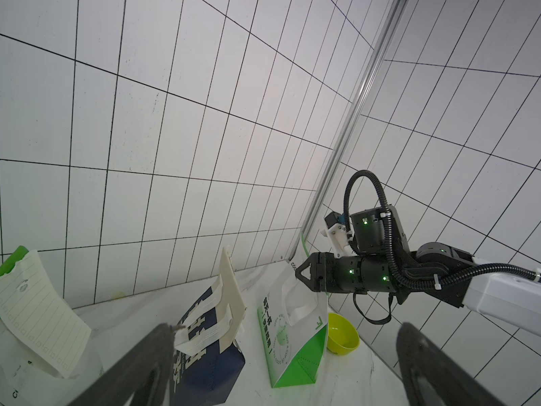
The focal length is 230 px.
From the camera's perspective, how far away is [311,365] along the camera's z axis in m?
0.499

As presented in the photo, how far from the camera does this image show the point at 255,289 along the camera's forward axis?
735mm

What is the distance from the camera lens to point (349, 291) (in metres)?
0.398

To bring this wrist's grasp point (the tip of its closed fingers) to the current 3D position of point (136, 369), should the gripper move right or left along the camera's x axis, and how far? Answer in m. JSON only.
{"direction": "left", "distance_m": 0.047}

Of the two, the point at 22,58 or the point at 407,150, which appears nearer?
the point at 22,58

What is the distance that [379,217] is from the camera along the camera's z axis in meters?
0.339

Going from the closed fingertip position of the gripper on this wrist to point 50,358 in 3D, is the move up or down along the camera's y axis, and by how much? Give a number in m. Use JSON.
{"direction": "down", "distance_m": 0.108}

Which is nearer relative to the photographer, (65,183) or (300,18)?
(65,183)

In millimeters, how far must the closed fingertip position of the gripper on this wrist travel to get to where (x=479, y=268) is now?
308

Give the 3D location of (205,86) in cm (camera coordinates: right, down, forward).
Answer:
(-13.3, -22.5, 47.6)

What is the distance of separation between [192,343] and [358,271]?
0.962 ft

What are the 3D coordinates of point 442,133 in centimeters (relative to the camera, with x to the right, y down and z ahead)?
(47.5, -18.1, 61.2)

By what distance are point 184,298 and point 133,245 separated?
0.608ft

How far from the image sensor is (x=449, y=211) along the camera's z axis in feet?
1.965

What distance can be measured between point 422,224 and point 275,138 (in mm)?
485

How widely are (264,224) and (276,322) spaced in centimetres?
32.0

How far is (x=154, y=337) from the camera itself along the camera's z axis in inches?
3.35

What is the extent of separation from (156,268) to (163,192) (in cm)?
20.4

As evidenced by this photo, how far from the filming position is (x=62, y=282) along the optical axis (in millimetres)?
478

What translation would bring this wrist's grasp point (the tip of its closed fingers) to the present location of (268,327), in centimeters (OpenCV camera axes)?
(-0.8, 24.1, 47.3)

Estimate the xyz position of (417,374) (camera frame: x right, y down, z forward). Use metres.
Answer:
(0.051, 0.055, 0.076)

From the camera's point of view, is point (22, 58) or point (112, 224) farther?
point (112, 224)

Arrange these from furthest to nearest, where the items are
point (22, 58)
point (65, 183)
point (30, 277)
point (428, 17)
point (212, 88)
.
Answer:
1. point (428, 17)
2. point (212, 88)
3. point (65, 183)
4. point (22, 58)
5. point (30, 277)

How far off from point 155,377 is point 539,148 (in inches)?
30.51

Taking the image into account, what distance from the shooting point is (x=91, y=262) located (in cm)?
49.6

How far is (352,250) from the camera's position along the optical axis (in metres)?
0.421

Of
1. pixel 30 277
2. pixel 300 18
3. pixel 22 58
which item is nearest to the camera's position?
pixel 30 277
